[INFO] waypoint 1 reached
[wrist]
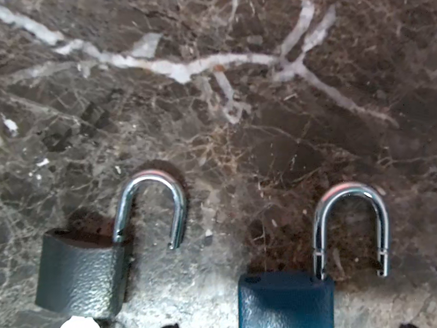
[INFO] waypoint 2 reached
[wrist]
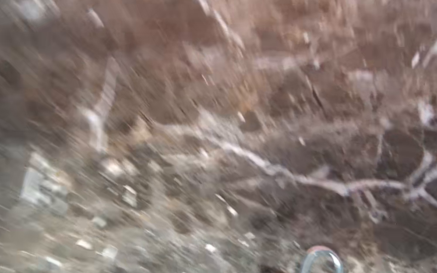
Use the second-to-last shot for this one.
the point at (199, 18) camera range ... 13.0 cm
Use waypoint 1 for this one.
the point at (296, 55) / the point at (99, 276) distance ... 11.3 cm
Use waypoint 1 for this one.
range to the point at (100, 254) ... 13.5 cm
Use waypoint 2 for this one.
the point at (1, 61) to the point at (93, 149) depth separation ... 4.0 cm
